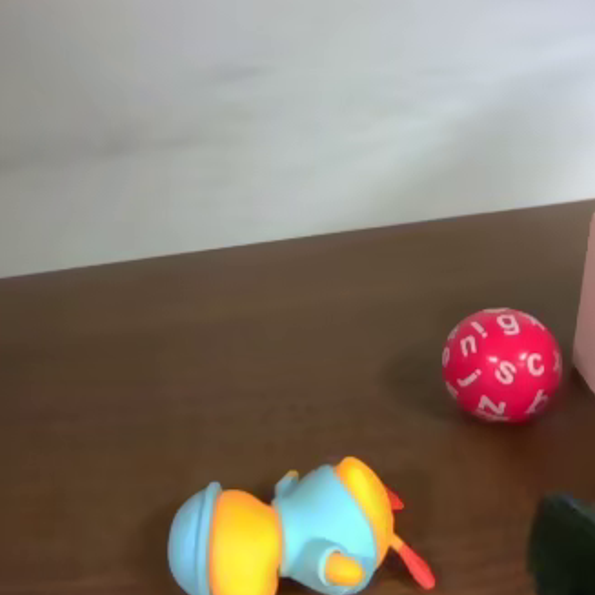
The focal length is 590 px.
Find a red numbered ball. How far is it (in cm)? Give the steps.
Pixel: (501, 352)
Endpoints: (443, 364), (561, 364)
Size in the image = 561 − 443 = 118 px
Real size ≈ 6.2 cm
Depth = focal length × real size / size in the image = 590 × 6.2 / 118 = 31.0 cm
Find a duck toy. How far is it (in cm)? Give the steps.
Pixel: (315, 537)
Endpoints: (167, 557), (394, 522)
Size in the image = √((394 − 167)² + (557 − 522)²) = 230 px
Real size ≈ 10.0 cm
Depth = focal length × real size / size in the image = 590 × 10.0 / 230 = 25.7 cm
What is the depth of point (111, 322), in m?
0.52
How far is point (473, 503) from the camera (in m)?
0.30
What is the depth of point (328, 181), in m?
0.60
